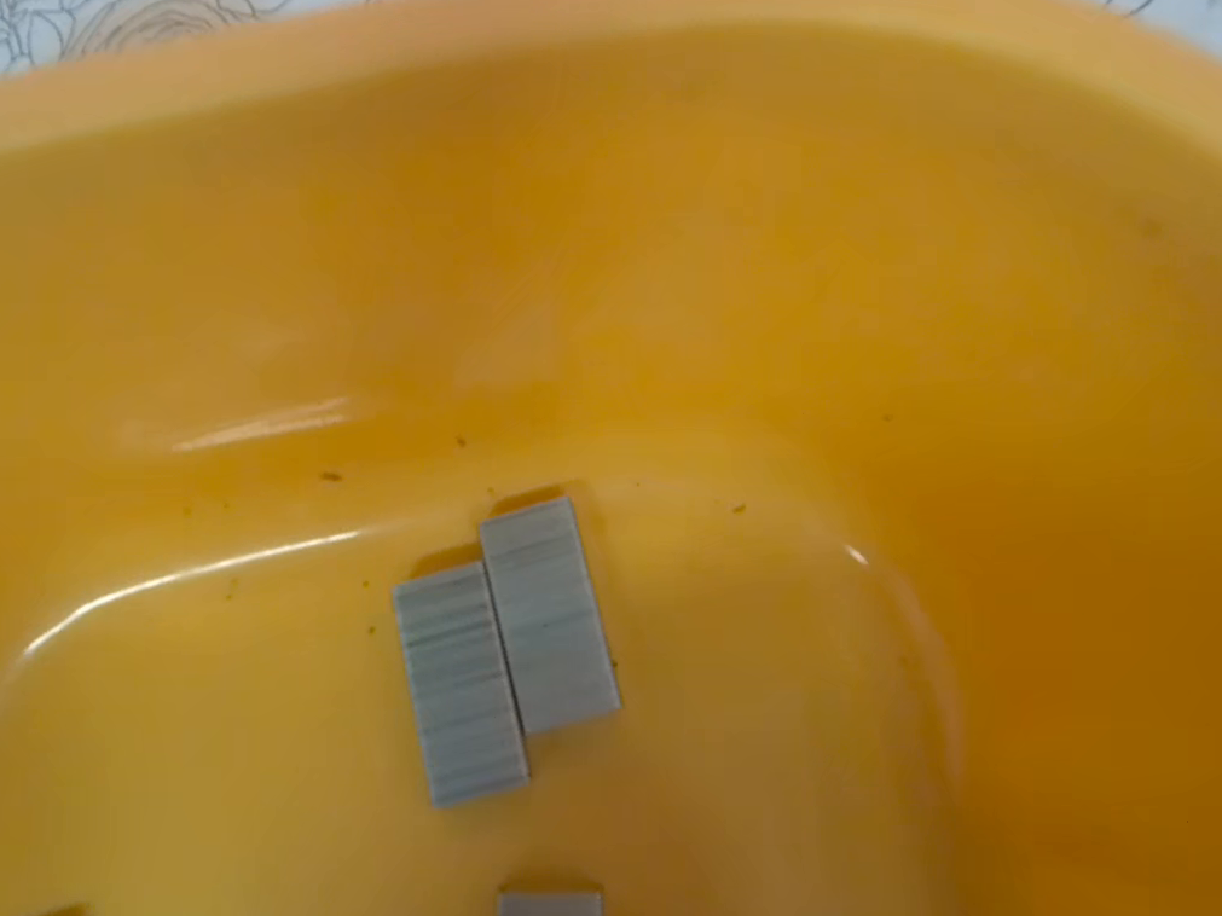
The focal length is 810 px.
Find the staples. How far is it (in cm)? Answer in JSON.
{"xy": [457, 688], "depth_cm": 10.2}
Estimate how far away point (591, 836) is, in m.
0.102
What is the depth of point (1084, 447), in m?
0.069
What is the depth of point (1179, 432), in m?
0.061
